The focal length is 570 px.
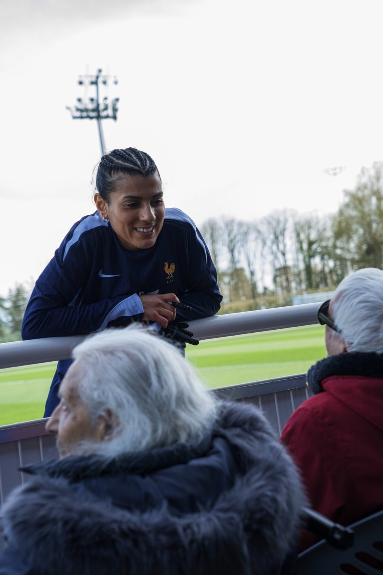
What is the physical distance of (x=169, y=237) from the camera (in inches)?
85.2

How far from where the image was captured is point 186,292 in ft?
7.38

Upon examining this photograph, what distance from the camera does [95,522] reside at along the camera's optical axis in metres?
0.81

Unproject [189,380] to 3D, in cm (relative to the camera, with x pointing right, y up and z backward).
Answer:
(0, -18, -109)

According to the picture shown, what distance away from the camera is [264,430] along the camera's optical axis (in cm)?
106

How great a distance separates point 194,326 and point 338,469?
3.09 feet

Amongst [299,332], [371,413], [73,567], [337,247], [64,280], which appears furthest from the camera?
[337,247]

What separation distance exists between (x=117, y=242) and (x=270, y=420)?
92 centimetres

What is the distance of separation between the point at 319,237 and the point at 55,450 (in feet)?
95.6

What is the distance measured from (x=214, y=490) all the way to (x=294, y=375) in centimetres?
148

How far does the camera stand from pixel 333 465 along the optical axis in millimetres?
1263

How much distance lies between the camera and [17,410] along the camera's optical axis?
13.3 metres

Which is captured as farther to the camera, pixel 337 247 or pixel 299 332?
pixel 337 247

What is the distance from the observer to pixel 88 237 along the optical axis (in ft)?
6.66

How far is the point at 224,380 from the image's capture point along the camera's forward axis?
14.3 metres

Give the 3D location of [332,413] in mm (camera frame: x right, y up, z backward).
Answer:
(325, -289, -1305)

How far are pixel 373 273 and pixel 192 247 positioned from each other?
2.90ft

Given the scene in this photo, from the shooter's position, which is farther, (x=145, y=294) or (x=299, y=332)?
(x=299, y=332)

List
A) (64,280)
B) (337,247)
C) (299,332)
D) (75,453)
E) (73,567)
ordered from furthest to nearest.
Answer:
(337,247) > (299,332) > (64,280) > (75,453) > (73,567)

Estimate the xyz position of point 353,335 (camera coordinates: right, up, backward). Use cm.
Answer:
(41, -12, -143)

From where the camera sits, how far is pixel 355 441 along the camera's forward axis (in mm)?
1270

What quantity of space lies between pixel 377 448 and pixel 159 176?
1251mm

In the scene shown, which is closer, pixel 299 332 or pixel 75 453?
pixel 75 453
